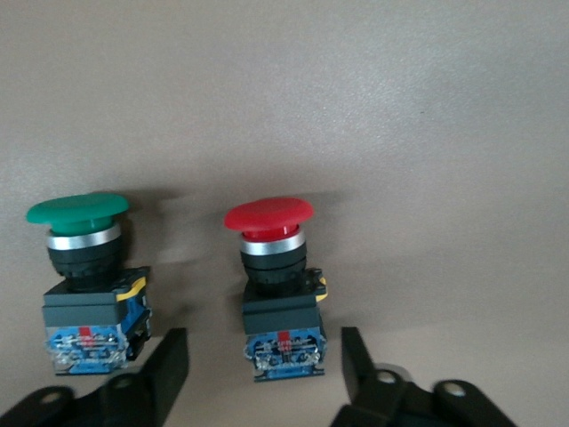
If a bug swapped left and right in a detector, which object would it wrongly call the right one, the green button at (84, 277) or the red button at (275, 285)?
[A] the red button [B] the green button
Answer:
B
If the green button at (84, 277) were slid straight up to the top edge of the photo, would it still be in the right half?
[A] yes [B] no
Answer:
B
